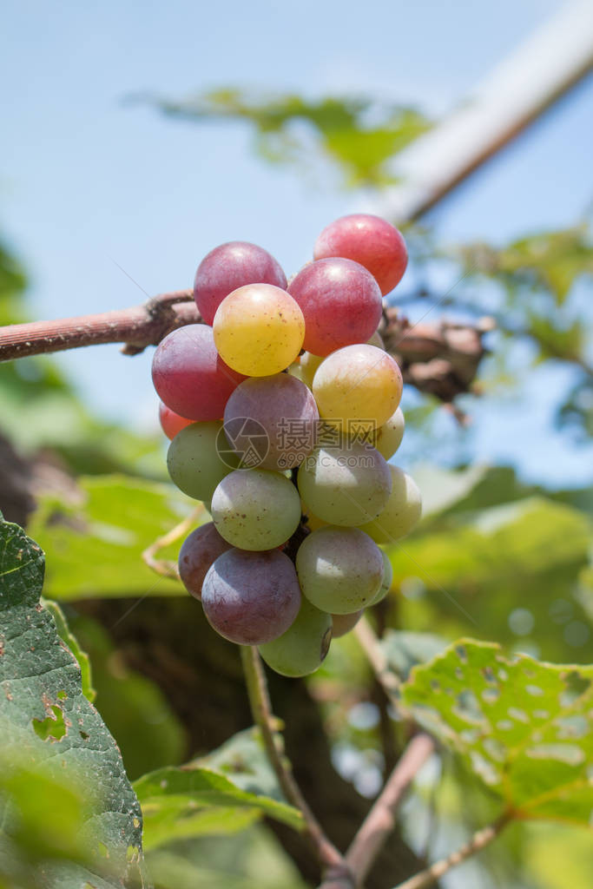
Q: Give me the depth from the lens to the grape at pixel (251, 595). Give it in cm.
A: 19 cm
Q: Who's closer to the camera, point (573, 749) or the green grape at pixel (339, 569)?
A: The green grape at pixel (339, 569)
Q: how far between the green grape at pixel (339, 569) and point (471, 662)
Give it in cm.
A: 9 cm
